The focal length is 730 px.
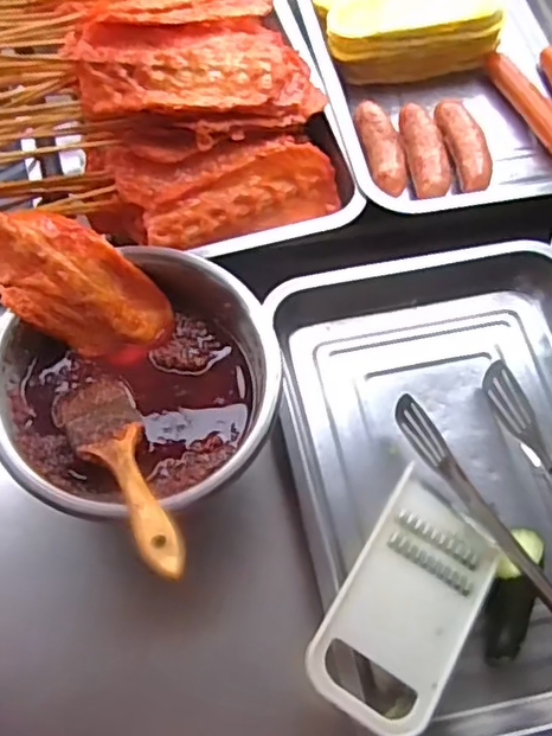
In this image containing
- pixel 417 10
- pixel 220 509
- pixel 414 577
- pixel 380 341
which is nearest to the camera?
pixel 414 577

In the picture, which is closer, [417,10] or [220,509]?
[220,509]

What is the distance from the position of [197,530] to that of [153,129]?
302 mm

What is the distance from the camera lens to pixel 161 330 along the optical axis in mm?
543

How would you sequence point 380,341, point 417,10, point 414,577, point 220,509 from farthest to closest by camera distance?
point 417,10 → point 380,341 → point 220,509 → point 414,577

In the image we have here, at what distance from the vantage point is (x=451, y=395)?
1.914 feet

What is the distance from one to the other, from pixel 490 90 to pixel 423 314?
24.3 centimetres

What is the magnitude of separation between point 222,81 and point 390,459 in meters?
0.315

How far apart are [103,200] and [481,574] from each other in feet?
1.258

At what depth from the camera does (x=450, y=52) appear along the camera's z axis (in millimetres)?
676

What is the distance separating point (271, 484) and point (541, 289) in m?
0.272

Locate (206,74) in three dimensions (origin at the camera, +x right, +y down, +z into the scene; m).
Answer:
(-0.052, -0.221, 0.550)

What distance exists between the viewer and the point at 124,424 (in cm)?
48.5

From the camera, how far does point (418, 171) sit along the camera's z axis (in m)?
0.612

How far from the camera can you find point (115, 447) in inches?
18.38

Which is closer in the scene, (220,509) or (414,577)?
(414,577)

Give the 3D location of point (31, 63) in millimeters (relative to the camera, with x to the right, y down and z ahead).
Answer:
(-179, -222, 527)

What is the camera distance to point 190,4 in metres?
0.576

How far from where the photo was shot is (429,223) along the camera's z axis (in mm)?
620

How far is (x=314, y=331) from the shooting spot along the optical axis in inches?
23.64

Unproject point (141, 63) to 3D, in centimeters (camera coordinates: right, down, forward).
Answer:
(-9.9, -22.3, 53.3)

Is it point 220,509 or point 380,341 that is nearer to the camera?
point 220,509

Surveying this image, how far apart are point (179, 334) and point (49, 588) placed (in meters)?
0.206
